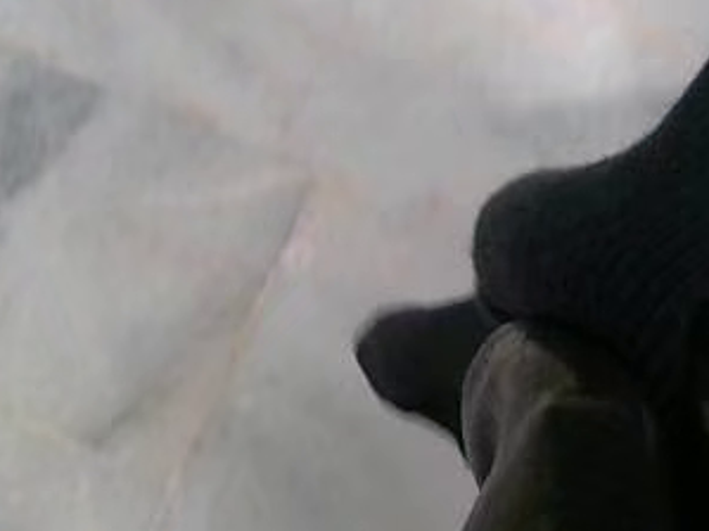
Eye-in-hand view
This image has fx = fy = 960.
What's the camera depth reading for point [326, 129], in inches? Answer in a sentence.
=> Point [326, 129] appears at a camera distance of 28.2 inches.
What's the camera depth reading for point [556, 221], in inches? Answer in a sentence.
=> The camera's distance to point [556, 221] comes out to 3.3 inches.
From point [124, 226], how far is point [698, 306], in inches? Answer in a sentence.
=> A straight line from point [124, 226] to point [698, 306] would be 26.9 inches long.
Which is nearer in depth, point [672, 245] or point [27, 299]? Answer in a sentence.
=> Of point [672, 245] and point [27, 299], nearest the camera position is point [672, 245].
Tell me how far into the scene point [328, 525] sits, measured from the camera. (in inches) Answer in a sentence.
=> Seen from the camera, point [328, 525] lies at a depth of 26.0 inches.
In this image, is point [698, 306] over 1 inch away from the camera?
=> Yes
